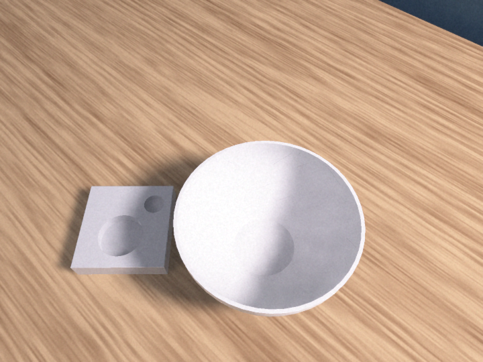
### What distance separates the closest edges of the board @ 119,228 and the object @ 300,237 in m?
around 0.025 m

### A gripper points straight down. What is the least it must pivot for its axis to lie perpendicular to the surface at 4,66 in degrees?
around 0 deg

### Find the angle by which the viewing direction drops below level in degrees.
around 57 deg

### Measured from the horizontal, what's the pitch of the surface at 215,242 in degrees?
around 39 deg

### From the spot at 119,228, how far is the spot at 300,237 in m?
around 0.161 m

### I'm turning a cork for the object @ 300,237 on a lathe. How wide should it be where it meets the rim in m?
around 0.136 m

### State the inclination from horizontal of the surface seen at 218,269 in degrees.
around 40 deg

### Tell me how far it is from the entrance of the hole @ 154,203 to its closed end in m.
around 0.006 m

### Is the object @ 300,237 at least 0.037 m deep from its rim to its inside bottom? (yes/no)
yes

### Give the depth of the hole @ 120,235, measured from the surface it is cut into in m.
around 0.009 m

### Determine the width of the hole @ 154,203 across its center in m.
around 0.018 m

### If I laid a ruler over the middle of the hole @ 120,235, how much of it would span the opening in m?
around 0.038 m

